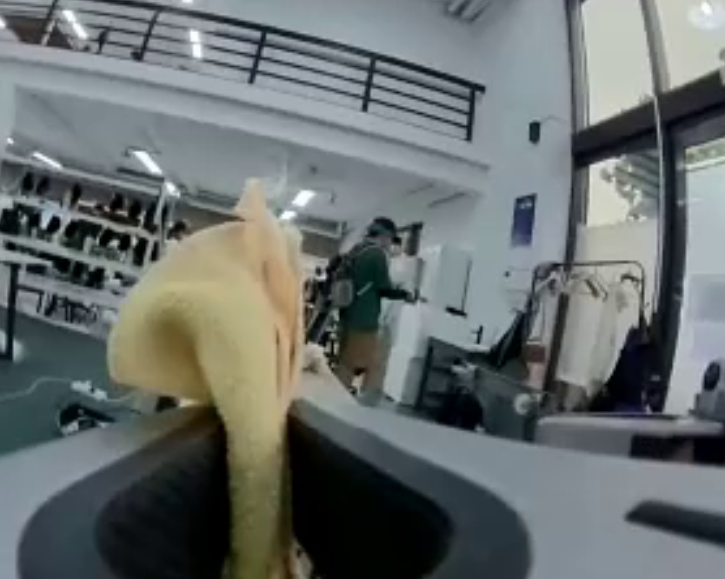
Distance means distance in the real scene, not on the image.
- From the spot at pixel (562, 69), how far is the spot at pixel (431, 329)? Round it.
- Around 2.9 meters
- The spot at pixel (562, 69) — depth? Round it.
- Around 3.3 meters
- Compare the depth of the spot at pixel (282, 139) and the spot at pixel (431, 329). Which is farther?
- The spot at pixel (431, 329)
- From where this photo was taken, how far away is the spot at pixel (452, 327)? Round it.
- Around 4.1 meters
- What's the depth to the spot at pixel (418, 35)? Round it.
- Around 4.2 meters
